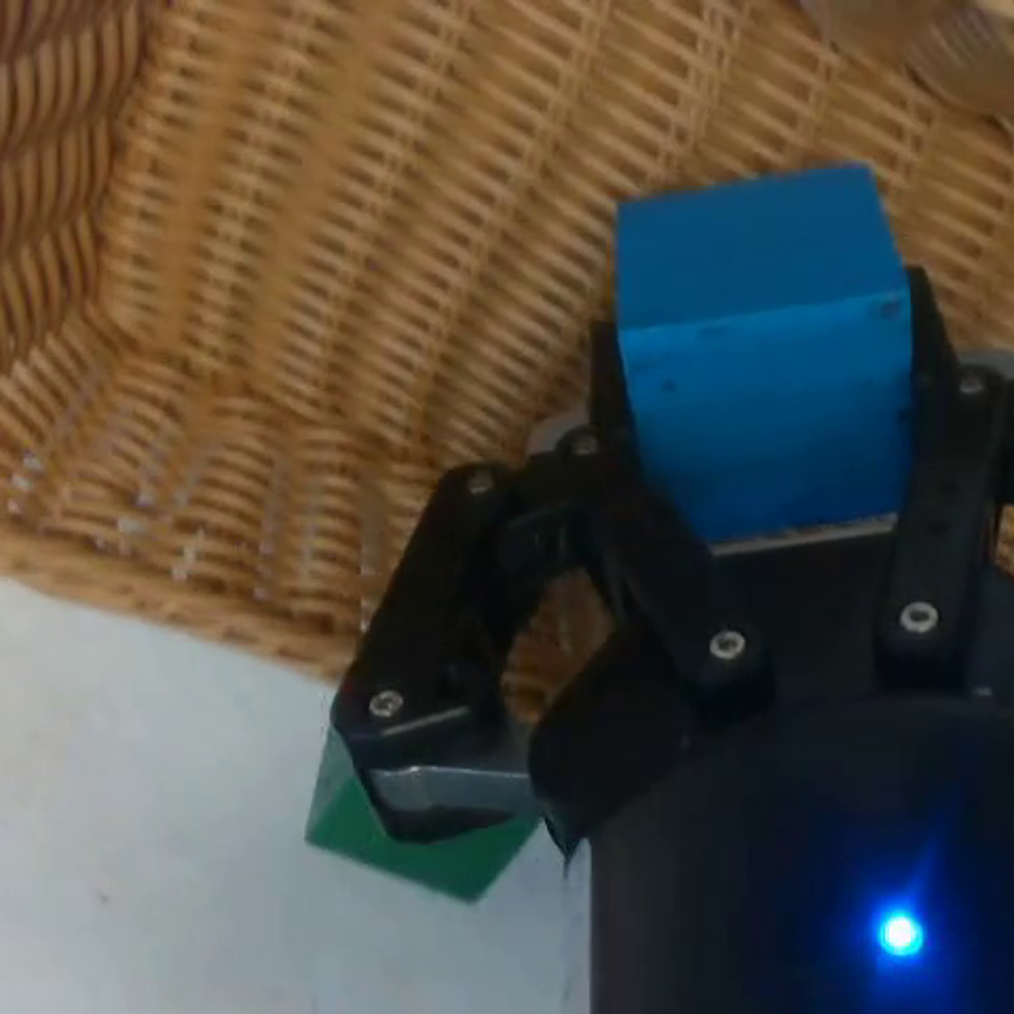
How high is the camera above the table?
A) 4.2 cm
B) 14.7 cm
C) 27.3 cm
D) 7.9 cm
C
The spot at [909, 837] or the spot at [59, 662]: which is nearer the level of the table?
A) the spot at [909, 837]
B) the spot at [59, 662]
B
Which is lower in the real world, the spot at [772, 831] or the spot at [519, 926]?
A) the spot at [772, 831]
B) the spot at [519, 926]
B
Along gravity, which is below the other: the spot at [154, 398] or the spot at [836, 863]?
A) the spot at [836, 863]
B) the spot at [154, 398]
B
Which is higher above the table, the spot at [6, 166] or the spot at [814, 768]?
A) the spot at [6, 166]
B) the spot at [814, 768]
B
